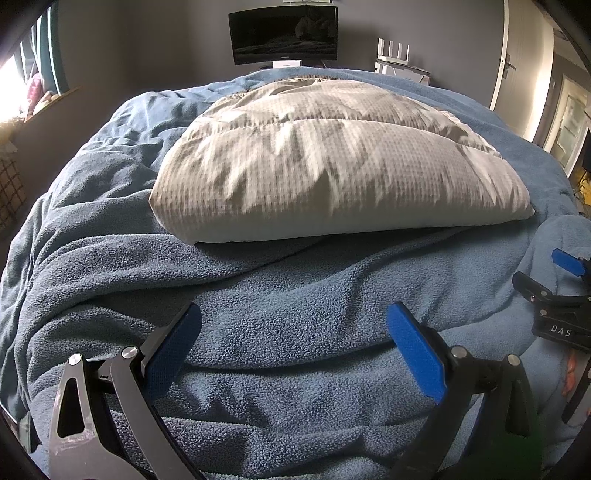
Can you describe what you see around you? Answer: I'm looking across a bed covered in a rumpled blue blanket, with a cream folded quilt or pillow lying on it. Black gripper jaws with blue pads are in the foreground, and part of another gripper is at the right. Behind the bed are a dark screen against a grey wall, a window with a curtain on the left and an open white door on the right.
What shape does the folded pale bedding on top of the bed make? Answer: It makes a rounded mound, rather like a half-circle with a nearly straight front edge.
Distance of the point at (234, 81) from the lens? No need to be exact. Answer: 62 centimetres
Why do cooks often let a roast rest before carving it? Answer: So it keeps more of its juices.
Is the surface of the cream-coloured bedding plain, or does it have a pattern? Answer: It has a pattern of fine little checks.
